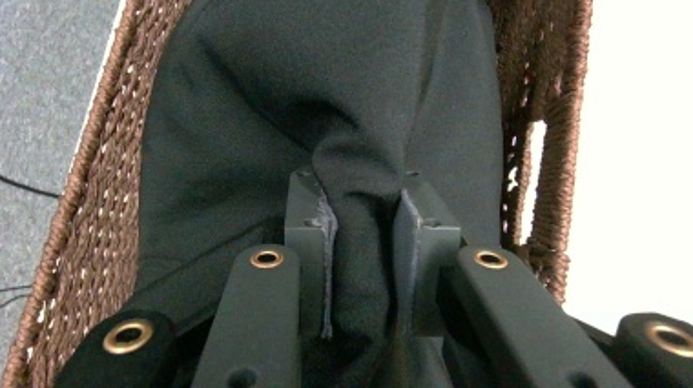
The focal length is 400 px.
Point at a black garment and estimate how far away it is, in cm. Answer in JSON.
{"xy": [329, 66], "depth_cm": 9.1}
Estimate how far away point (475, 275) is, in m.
0.07
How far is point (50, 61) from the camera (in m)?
1.16
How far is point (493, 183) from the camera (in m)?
0.14
